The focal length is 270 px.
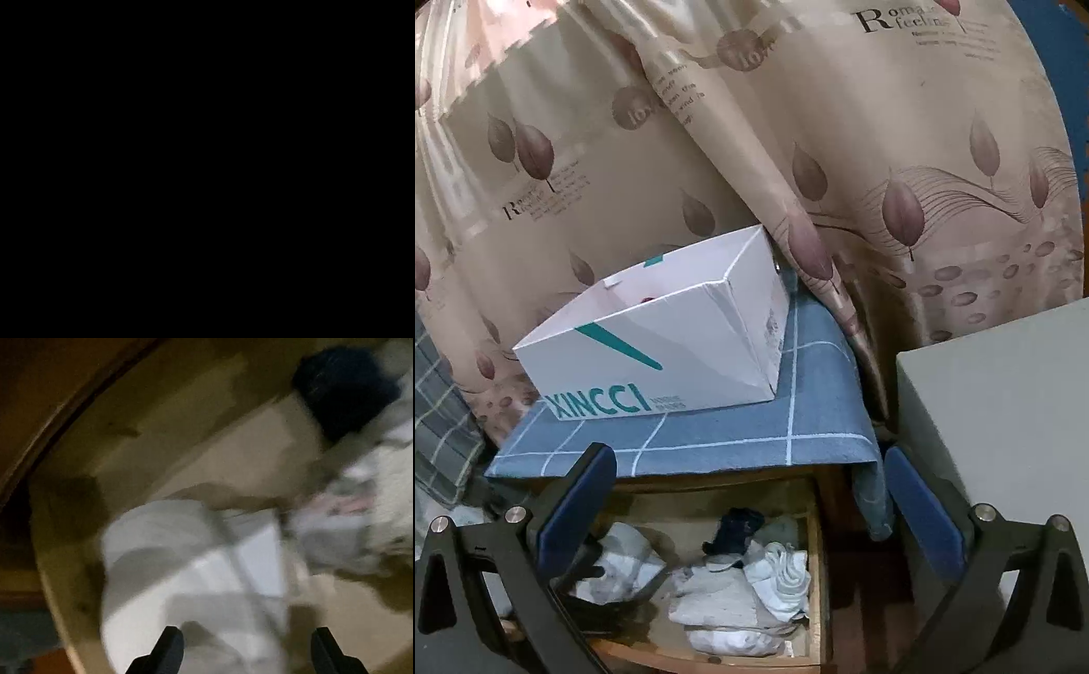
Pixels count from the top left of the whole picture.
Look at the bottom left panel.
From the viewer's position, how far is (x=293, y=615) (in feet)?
0.486

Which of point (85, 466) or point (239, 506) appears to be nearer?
point (239, 506)

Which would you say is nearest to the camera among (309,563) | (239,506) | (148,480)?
(309,563)

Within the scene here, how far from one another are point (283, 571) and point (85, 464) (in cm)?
20.0

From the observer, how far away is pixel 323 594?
0.145 metres

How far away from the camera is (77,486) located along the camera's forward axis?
25.1 centimetres

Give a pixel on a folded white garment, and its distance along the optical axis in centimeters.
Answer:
(198, 598), 13.4 centimeters

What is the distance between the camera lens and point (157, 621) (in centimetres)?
13.3

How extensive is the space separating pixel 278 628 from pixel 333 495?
0.252ft

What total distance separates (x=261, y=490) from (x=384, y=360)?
126mm

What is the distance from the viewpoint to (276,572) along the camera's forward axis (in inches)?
5.47

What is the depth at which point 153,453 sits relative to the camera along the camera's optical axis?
22.4 centimetres

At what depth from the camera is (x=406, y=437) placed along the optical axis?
10.2 cm

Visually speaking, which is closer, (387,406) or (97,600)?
(387,406)

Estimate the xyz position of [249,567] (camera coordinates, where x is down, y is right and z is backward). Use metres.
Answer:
(0.033, 0.023, -0.141)

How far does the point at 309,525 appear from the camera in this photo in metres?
0.135

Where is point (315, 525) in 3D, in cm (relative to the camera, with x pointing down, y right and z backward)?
(0.9, 5.6, -13.3)

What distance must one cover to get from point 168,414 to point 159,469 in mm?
51
